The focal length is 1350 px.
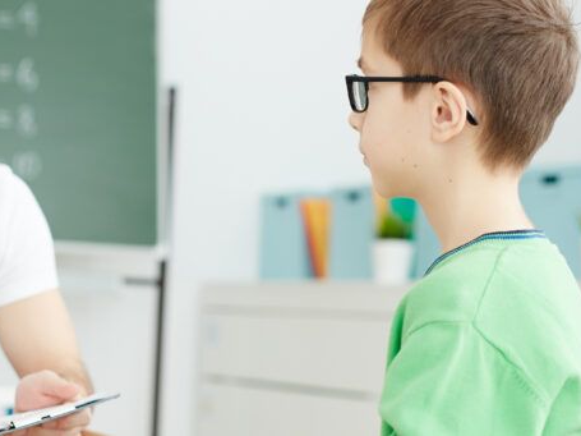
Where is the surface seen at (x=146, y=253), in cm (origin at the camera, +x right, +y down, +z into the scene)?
(-36, 9, 335)

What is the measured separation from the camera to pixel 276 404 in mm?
3371

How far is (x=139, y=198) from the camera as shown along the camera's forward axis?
3.34 metres

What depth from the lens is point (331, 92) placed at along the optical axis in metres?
3.89

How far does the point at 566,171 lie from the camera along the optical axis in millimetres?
2880

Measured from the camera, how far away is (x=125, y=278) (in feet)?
11.7

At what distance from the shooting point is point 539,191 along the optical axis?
9.70 feet

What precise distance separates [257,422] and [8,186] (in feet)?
5.81

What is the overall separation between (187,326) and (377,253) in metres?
0.74

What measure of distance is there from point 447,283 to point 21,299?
0.91 metres

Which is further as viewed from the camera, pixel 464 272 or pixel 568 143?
pixel 568 143

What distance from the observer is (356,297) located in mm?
3157

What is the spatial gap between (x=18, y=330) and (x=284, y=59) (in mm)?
2162

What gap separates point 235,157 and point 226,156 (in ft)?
0.09

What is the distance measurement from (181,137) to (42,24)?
0.60 m

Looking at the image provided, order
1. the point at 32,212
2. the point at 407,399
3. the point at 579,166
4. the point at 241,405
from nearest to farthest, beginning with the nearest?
1. the point at 407,399
2. the point at 32,212
3. the point at 579,166
4. the point at 241,405

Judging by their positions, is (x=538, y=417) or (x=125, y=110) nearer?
(x=538, y=417)

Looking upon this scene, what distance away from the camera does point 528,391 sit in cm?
97

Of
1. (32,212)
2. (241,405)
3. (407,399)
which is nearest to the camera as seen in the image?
(407,399)

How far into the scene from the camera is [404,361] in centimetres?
97

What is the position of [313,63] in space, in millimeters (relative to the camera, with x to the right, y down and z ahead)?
(65, -440, 3859)

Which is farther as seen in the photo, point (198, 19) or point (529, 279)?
point (198, 19)

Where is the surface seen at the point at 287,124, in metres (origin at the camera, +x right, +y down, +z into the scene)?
(-0.01, -0.26, 3.83)
